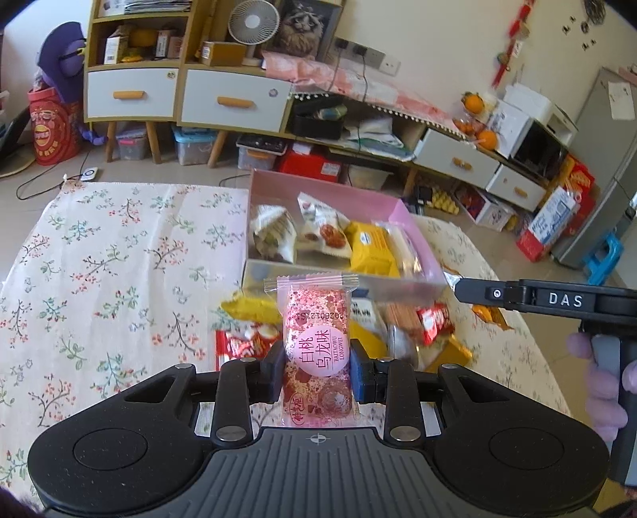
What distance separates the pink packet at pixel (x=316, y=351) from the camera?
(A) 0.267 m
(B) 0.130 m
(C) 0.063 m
(B) 0.130 m
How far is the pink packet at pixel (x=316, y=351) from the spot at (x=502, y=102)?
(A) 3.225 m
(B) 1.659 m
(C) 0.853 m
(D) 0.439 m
(B) 1.659 m
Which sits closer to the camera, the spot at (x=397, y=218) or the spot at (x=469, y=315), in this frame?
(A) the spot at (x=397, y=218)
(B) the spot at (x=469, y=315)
(B) the spot at (x=469, y=315)
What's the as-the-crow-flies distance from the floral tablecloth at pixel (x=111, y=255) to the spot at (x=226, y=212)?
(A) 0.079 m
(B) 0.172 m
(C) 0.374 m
(B) 0.172 m
